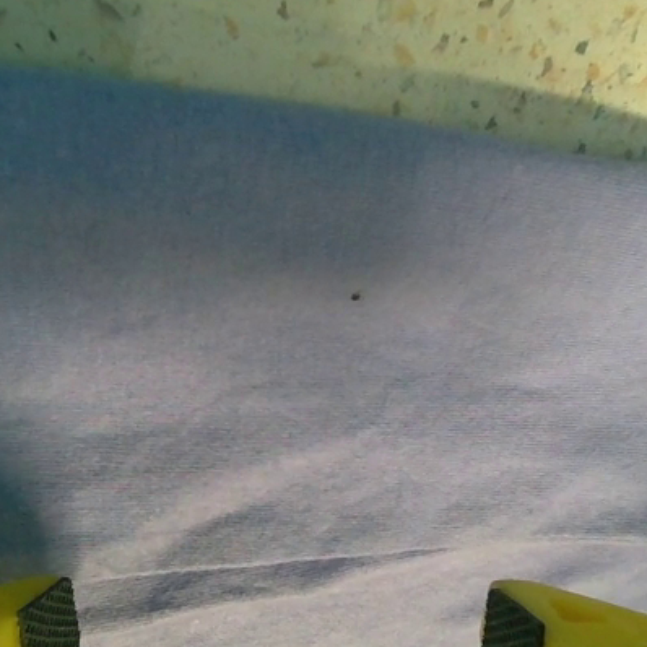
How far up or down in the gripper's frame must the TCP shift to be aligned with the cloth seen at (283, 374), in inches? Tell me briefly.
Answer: Move the gripper 1.0 inches up.
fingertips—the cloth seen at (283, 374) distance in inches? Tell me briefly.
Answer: I'd put it at 1.4 inches.
